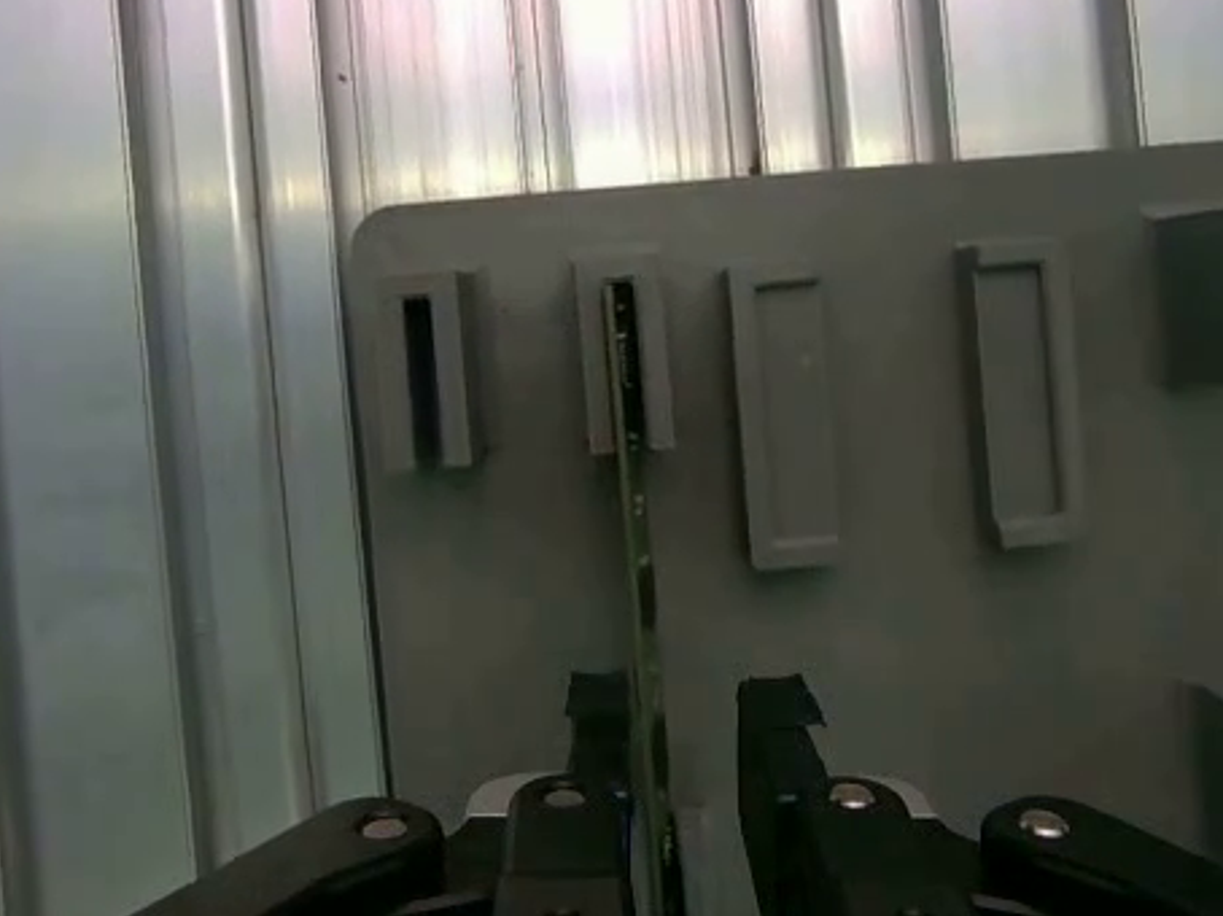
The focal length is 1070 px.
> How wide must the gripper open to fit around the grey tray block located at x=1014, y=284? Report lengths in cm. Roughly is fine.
2cm
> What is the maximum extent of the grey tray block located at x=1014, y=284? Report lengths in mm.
57mm
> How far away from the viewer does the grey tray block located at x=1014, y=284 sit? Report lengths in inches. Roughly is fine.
8in
